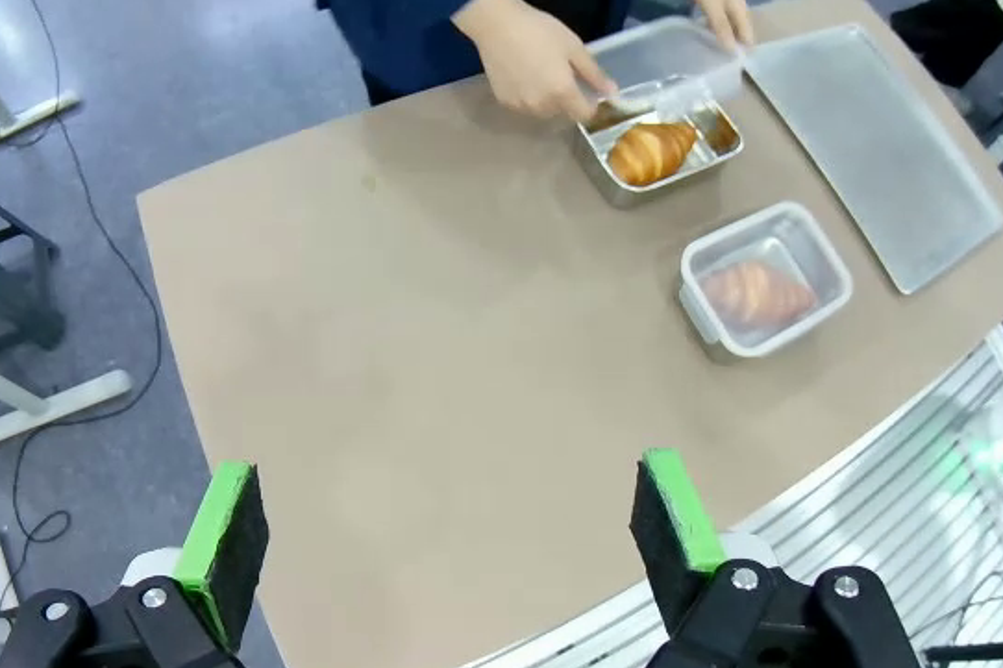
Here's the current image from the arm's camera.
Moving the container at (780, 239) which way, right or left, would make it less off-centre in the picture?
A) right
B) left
B)
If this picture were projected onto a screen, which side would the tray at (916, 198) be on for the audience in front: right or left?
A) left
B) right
B)
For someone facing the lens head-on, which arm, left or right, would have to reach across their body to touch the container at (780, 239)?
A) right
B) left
A)
